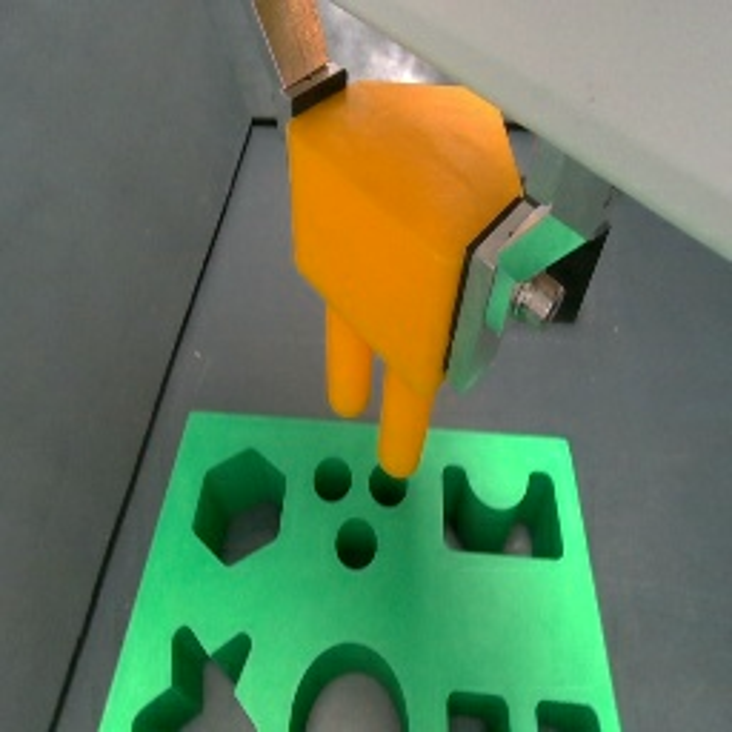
Which is closer: the spot at pixel column 421, row 373, the spot at pixel column 78, row 127? -> spot at pixel column 421, row 373
i need the depth for the spot at pixel column 330, row 230
Give it in cm. Digits only. -> 13.8
The spot at pixel column 318, row 327 — depth, in cm? Digits only. -> 37.6
What's the depth to the spot at pixel column 367, row 367, in cm? Digits only. -> 19.3
Find the distance between the spot at pixel column 50, row 281 and the camera. Give it in cm. Digits only. -> 30.0
i need the depth for the spot at pixel column 507, row 619
Give it in cm. Digits only. -> 21.5
